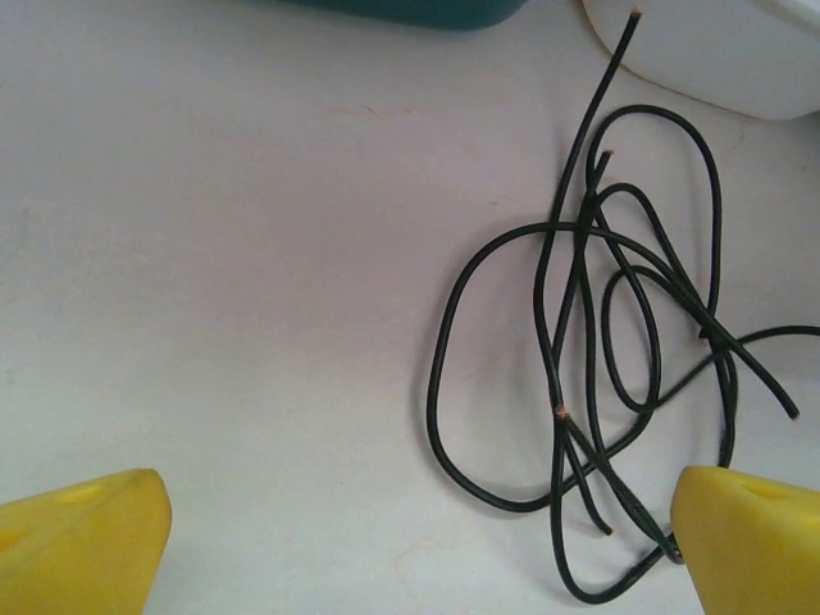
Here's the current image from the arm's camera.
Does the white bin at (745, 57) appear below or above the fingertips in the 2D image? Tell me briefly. In the 2D image, the white bin at (745, 57) is above the fingertips.
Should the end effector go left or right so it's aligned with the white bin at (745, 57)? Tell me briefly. Going by the photo, right.
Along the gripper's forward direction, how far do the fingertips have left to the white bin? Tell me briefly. About 131 mm, forward only.
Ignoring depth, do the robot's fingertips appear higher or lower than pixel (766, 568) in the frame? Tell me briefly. In the frame, the robot's fingertips appear higher than pixel (766, 568).
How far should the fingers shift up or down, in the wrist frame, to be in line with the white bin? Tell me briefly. Looks like 75 mm up.
